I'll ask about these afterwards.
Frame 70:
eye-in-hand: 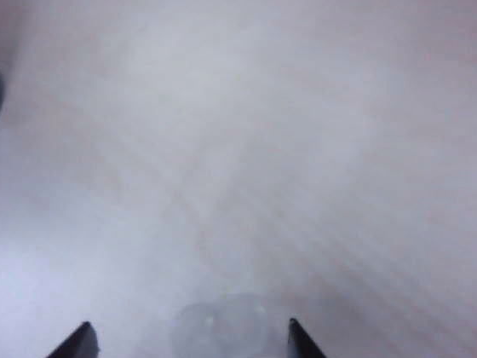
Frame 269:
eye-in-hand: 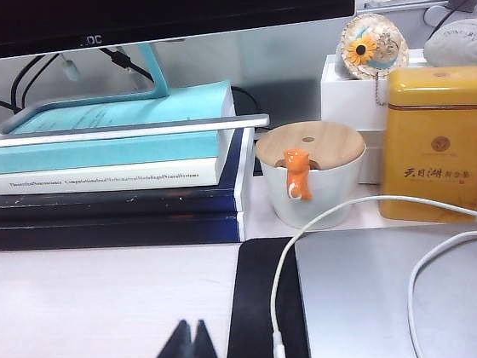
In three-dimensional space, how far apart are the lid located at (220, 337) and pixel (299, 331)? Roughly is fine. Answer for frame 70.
0.06 m

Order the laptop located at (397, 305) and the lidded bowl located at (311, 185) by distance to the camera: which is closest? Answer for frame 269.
The laptop

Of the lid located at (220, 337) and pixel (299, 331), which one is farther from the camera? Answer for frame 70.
The lid located at (220, 337)

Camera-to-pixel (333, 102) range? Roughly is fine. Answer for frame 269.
0.42 m

